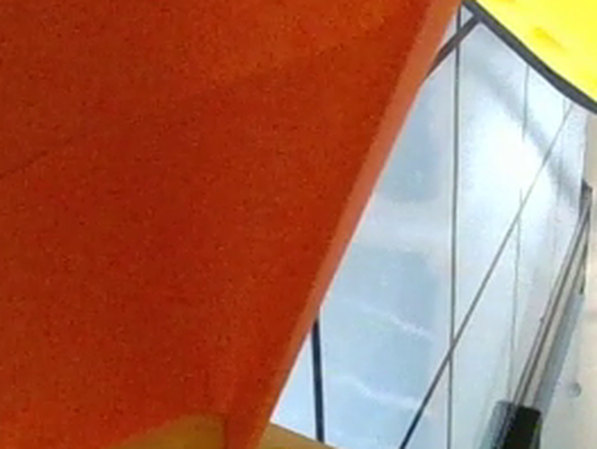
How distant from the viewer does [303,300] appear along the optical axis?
84 mm

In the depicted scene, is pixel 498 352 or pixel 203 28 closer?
pixel 203 28

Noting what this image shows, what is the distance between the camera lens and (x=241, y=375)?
90mm

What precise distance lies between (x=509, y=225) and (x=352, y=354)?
0.551ft

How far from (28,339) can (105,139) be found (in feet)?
0.065

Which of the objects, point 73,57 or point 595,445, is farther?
point 595,445

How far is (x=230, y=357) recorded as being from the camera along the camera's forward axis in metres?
0.090

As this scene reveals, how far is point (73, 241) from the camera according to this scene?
8.1 centimetres

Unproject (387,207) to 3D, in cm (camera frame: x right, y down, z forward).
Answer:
(1.9, -0.4, 20.6)

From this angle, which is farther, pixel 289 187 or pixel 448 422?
pixel 448 422

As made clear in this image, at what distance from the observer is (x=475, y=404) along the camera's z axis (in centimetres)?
34.6

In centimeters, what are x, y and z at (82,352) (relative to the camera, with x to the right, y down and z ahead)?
(-2.1, 1.2, 8.6)

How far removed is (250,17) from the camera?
0.075 m

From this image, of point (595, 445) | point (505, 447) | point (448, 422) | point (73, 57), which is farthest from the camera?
point (595, 445)

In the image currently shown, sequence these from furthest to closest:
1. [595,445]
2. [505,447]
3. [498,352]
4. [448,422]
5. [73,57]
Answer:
[595,445]
[505,447]
[498,352]
[448,422]
[73,57]

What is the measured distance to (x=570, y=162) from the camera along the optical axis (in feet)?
1.640

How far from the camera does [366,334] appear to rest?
0.208 meters

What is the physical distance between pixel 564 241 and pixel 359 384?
1.105 feet

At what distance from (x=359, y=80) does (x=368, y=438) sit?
16.1cm

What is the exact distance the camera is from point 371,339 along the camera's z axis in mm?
212

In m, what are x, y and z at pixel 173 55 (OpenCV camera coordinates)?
(-0.011, -0.015, 0.077)
